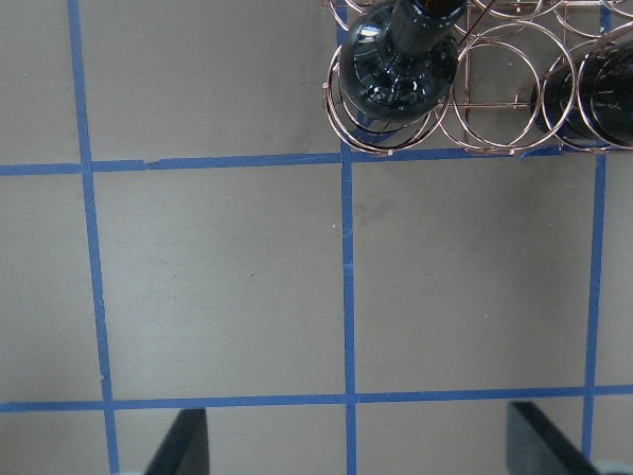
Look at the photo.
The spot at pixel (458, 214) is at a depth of 46.2cm.
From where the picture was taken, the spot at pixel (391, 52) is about 26.1cm away.
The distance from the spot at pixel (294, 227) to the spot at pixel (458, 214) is 15.6cm.
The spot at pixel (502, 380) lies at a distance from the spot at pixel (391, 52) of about 36.1cm.
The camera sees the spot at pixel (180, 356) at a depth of 49.0cm.
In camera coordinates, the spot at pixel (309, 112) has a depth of 45.1cm.
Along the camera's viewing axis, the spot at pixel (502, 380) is 48.7cm out.
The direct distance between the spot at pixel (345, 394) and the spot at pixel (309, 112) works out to 27.8cm.
